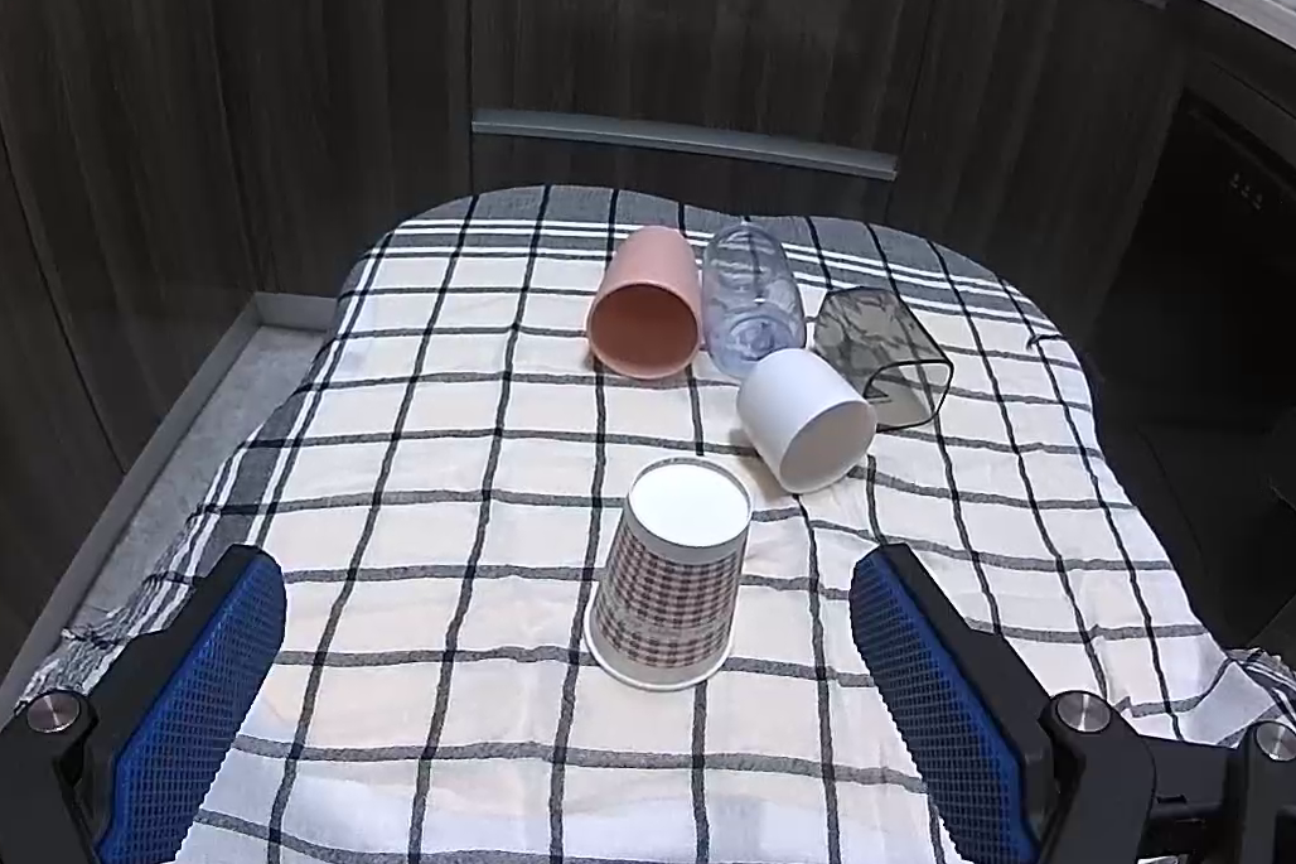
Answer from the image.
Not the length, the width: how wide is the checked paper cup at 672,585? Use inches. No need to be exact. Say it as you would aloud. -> Two inches
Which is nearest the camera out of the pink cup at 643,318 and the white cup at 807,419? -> The white cup
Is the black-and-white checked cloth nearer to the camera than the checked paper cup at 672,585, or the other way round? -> The checked paper cup
